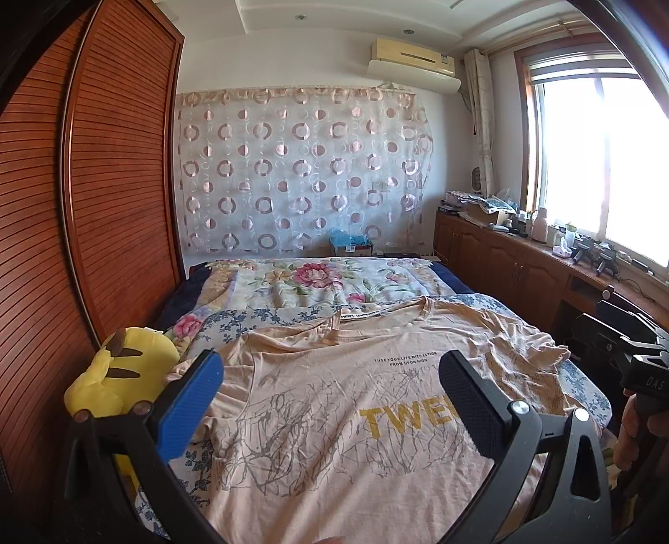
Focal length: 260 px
Please tell me the depth of the surface at (373,413) as seen from the camera. I need it in m.
Answer:
0.28 m
Give the depth of the surface at (188,135) relative to the camera. I need it in m.
Answer:
1.67 m
From the camera's viewpoint, is the surface at (459,355) closer in than the surface at (259,183)? Answer yes or no.
Answer:
yes
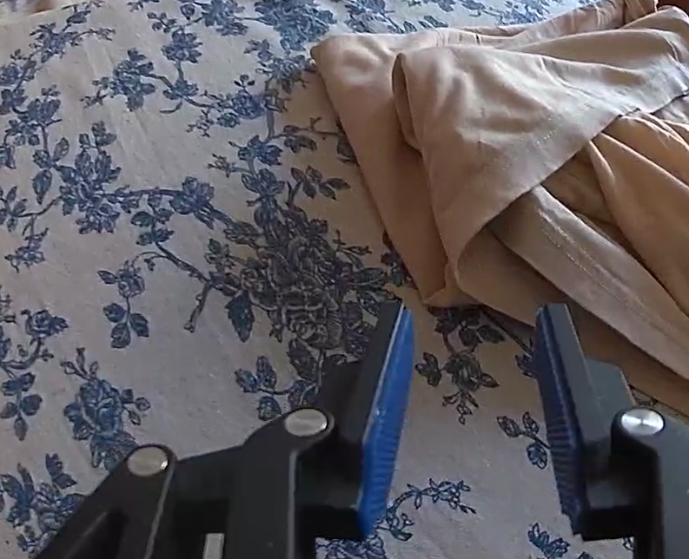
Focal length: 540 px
Please tell me the depth of the surface at (295,223) as seen from the camera. I need it in m.
Answer:
0.22 m
Give the depth of the surface at (271,107) relative to the camera. I need it in m.
Answer:
0.26 m
From the camera's viewpoint, is the surface at (464,404) closer in than the surface at (310,240)? Answer yes or no.
Answer:
yes
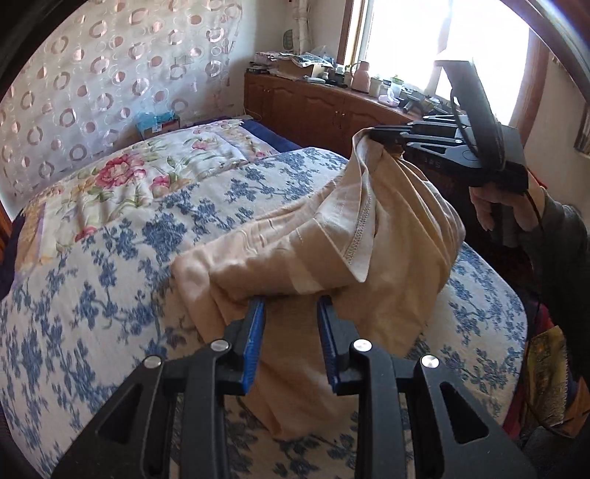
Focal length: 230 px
Please tell me the depth of the surface at (144,308) as seen from the camera. I need it in m.
Answer:
0.16 m
Give the depth of the surface at (202,273) relative to the camera. I need it in m.
Answer:
0.17 m
From the camera's viewpoint, is the surface at (342,221) closer in than the surface at (395,404)? Answer yes or no.
Answer:
no
